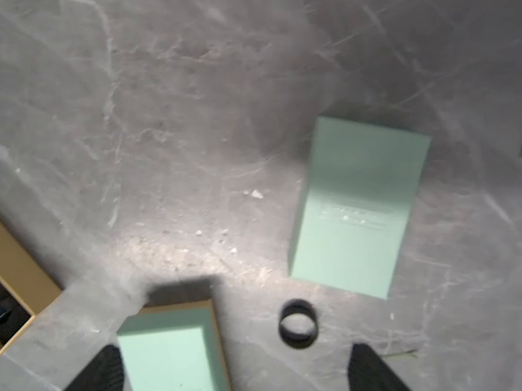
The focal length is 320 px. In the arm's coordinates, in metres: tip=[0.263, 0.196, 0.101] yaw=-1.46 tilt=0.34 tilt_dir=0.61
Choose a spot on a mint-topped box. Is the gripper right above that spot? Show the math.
Mint-topped box: pixel (176, 377)
Going straight down, the gripper lands at: (254, 249)
Gap right in the picture ≈ -0.039 m
Gap up in the picture ≈ -0.063 m
Picture right, in the arm's axes = (cos(yaw), sin(yaw)) = (cos(-1.46), sin(-1.46)) = (0.111, -0.994)
Picture up, in the arm's axes = (-sin(yaw), cos(yaw)) = (0.994, 0.111)
Move = gap right × picture right + gap up × picture up = -0.039 × (0.111, -0.994) + (-0.063) × (0.994, 0.111) = (-0.067, 0.032) m
New position = tip + move = (0.263, 0.196) + (-0.067, 0.032) = (0.196, 0.228) m
Length of the move = √((-0.067)² + 0.032²) = 0.074 m
Lined up (within 0.02 m)? 0.074 ≥ 0.02, so no
